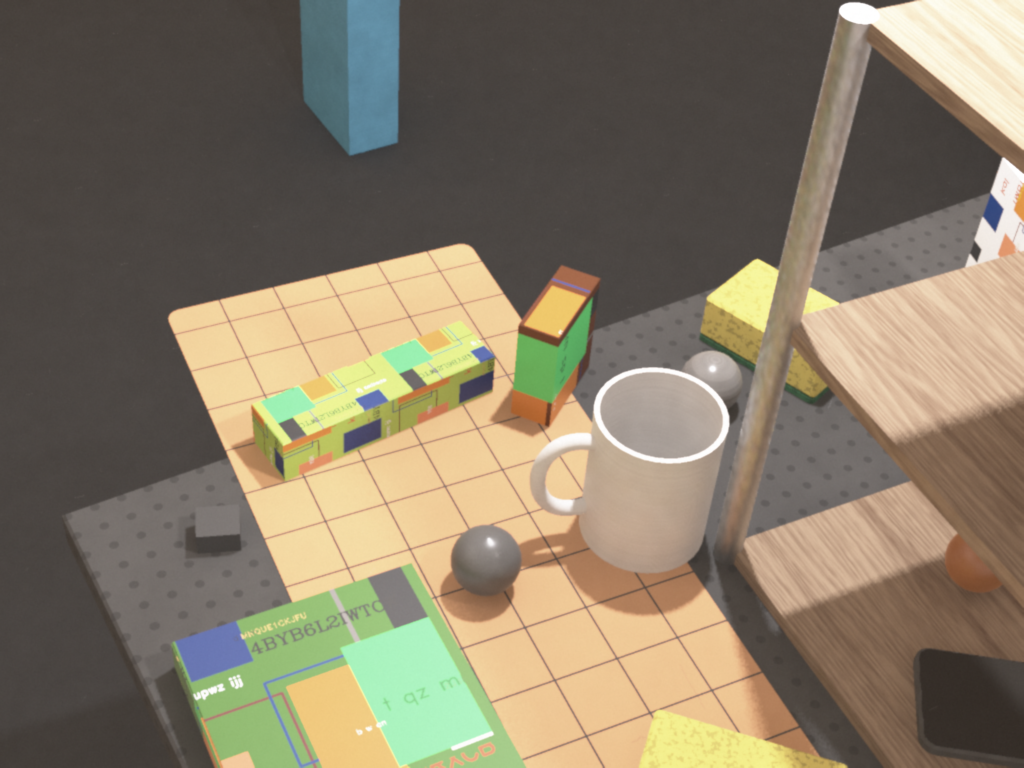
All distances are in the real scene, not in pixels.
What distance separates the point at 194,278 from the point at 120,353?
179 millimetres

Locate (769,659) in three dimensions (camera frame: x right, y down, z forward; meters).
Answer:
(0.152, 0.163, 0.891)

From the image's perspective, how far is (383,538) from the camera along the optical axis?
3.082 ft

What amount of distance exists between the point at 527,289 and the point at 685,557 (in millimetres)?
1266

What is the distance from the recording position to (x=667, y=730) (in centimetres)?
81.9

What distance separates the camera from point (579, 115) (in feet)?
8.24

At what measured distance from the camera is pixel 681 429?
0.95 meters

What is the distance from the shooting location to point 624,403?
932 millimetres

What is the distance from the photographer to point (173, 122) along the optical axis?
242.4cm

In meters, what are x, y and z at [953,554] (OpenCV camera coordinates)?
(0.266, 0.103, 0.911)

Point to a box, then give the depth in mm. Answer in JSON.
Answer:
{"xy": [372, 399], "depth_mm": 979}

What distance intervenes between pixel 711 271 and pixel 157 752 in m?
1.08

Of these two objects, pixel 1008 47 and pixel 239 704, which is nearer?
pixel 1008 47

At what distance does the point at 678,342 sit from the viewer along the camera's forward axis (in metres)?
1.09

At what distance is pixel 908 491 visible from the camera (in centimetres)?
98.4

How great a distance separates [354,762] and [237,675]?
0.283 feet

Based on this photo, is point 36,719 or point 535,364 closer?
point 535,364

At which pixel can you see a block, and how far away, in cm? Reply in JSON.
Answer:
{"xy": [218, 529], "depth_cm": 91.7}

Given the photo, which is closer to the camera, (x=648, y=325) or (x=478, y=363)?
(x=478, y=363)
